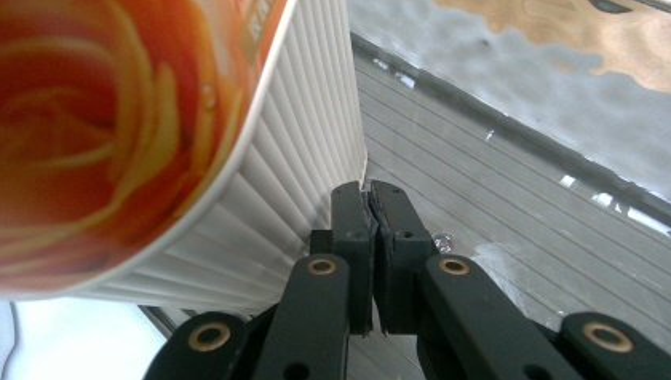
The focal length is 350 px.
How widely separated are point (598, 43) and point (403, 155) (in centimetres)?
8.5

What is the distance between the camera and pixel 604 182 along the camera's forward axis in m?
0.15

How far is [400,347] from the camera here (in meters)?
0.14

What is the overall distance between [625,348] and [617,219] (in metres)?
0.12

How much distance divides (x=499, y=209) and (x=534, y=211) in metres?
0.01

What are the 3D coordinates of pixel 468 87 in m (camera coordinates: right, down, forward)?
(0.068, -0.052, 0.175)

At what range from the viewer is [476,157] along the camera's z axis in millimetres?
166

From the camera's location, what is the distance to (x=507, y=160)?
0.16 metres

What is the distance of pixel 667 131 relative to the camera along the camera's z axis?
126 mm

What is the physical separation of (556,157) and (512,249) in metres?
0.05

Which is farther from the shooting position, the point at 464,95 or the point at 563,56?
the point at 464,95

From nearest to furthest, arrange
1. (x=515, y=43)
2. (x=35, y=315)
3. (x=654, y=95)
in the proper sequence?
(x=654, y=95), (x=515, y=43), (x=35, y=315)

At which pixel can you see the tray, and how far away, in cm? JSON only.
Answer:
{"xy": [508, 214], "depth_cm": 15.4}

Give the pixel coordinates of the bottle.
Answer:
(261, 206)

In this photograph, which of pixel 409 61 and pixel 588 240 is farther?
pixel 409 61

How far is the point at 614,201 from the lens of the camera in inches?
5.92

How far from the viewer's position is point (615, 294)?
138mm

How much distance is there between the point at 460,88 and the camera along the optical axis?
179 mm

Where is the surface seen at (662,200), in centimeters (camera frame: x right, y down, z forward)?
(13.9, 0.4, 14.7)
